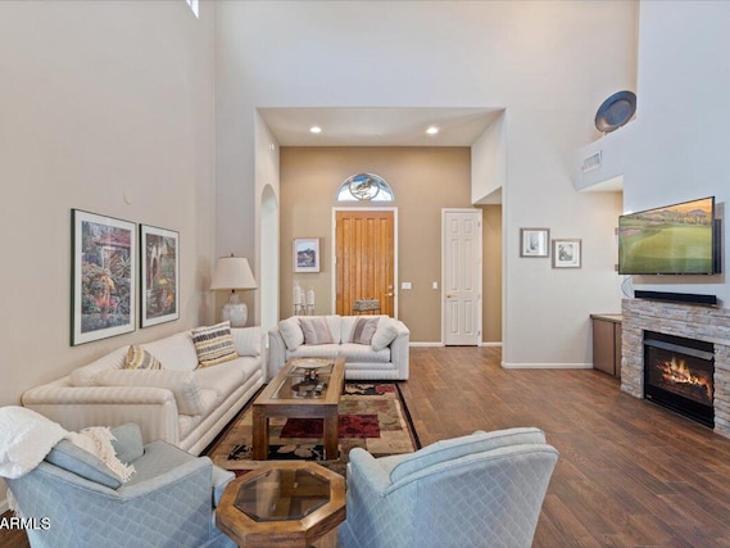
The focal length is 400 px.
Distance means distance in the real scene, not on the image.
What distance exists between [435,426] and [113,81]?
398 centimetres

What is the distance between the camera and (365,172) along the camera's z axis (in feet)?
23.4

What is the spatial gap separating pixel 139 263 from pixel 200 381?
124 centimetres

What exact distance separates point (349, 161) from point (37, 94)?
4.96 meters

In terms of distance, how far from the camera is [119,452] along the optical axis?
1978mm

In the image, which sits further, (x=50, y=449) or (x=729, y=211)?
(x=729, y=211)

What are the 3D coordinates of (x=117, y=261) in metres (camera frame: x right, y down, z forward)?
(-2.09, -0.11, 3.36)

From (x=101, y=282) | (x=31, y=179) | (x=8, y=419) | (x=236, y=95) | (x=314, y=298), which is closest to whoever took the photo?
(x=8, y=419)

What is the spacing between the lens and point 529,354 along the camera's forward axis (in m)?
5.48

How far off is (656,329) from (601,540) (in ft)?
9.02

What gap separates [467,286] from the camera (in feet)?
23.4

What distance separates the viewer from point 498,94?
215 inches

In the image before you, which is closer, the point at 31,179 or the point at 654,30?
the point at 31,179

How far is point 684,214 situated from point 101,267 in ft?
16.5

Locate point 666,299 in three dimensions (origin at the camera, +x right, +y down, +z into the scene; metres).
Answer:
(2.93, 0.25, 3.83)

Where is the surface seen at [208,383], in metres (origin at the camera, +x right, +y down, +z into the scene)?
(-1.33, 0.93, 3.38)

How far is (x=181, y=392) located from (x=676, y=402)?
4.36 meters

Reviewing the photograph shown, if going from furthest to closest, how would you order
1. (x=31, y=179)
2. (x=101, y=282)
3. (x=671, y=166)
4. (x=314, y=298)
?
(x=314, y=298) → (x=671, y=166) → (x=101, y=282) → (x=31, y=179)

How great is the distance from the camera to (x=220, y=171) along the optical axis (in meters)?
5.42

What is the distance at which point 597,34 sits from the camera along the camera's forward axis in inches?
215

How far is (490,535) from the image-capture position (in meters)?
1.35

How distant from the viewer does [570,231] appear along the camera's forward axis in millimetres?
5472

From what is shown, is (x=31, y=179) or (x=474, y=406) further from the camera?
(x=474, y=406)
